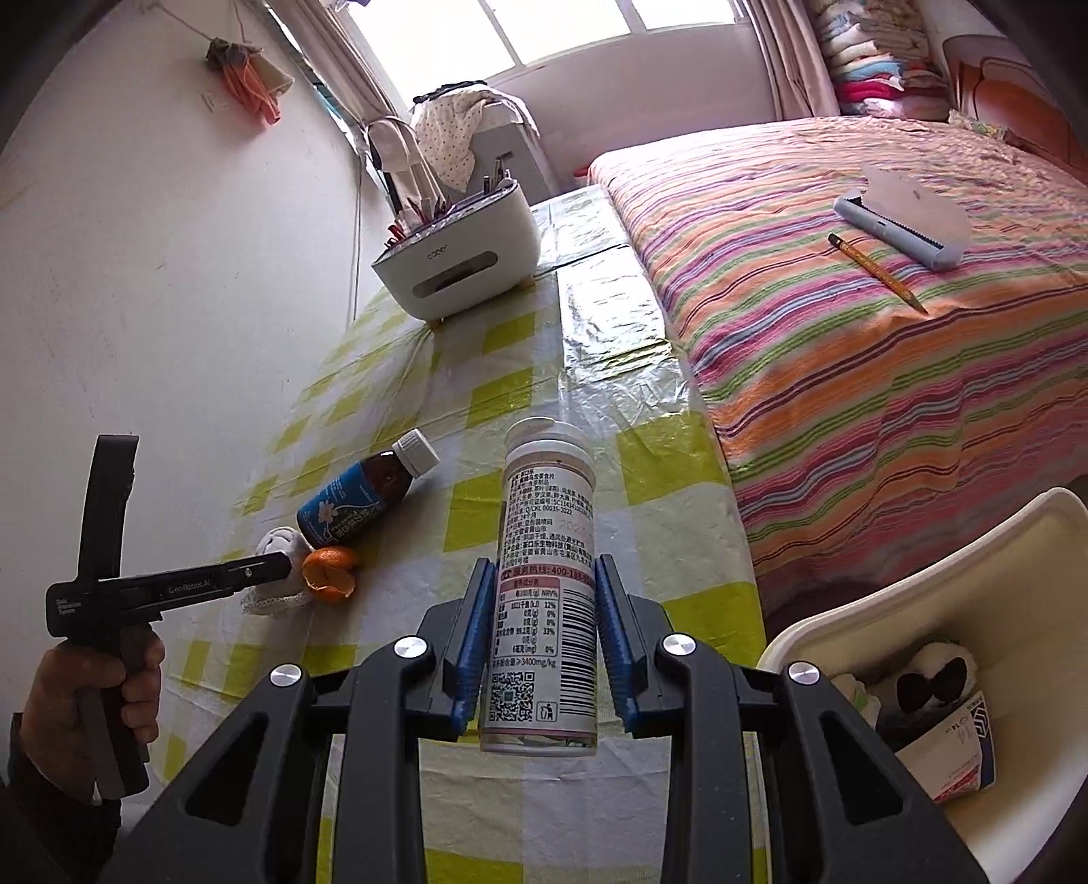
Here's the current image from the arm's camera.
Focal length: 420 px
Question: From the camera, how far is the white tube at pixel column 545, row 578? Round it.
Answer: ~0.10 m

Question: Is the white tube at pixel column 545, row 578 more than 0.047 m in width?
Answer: No

